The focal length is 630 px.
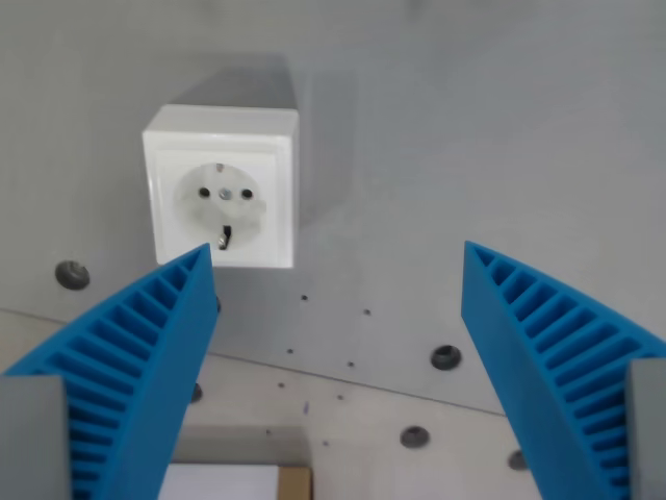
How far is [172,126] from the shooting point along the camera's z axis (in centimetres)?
26.7

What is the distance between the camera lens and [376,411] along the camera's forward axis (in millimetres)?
380

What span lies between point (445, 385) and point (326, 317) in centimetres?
8.5

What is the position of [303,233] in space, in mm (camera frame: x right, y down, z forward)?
(-17, -12, 329)

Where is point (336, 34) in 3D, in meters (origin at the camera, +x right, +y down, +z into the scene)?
(0.000, -0.100, 0.285)

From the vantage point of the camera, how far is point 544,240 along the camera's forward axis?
33.1cm

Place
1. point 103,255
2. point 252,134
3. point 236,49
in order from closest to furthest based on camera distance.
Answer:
point 252,134, point 236,49, point 103,255

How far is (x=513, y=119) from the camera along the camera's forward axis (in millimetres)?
303

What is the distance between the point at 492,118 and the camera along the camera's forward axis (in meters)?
0.302

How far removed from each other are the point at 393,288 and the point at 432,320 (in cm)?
3.1

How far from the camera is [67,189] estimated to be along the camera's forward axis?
31.7cm

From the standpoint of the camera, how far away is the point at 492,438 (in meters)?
0.390

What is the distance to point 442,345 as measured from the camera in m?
0.360

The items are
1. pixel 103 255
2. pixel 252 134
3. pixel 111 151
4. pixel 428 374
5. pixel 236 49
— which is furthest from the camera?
pixel 428 374

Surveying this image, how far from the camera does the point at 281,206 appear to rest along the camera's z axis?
0.270 meters

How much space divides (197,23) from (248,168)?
0.075m

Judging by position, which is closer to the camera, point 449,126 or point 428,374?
point 449,126

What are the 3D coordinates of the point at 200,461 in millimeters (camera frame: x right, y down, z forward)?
(-85, 129, 396)

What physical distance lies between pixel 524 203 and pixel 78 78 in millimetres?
224

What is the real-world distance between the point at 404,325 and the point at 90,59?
20.8 cm

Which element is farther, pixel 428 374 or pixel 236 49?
pixel 428 374

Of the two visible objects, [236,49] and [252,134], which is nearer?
[252,134]

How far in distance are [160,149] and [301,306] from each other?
125mm
